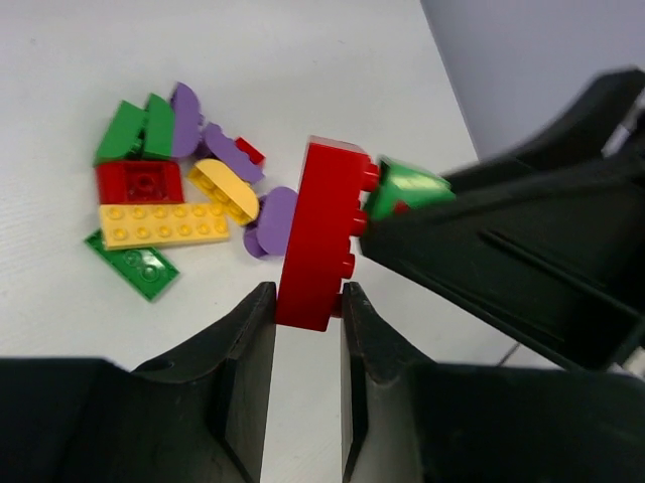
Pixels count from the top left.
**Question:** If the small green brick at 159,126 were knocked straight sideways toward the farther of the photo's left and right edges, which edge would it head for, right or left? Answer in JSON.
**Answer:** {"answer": "right"}

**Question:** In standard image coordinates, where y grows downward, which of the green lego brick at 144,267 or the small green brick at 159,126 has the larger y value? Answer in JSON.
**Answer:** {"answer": "the green lego brick"}

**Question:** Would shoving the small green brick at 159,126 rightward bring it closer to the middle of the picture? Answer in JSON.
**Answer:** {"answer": "yes"}

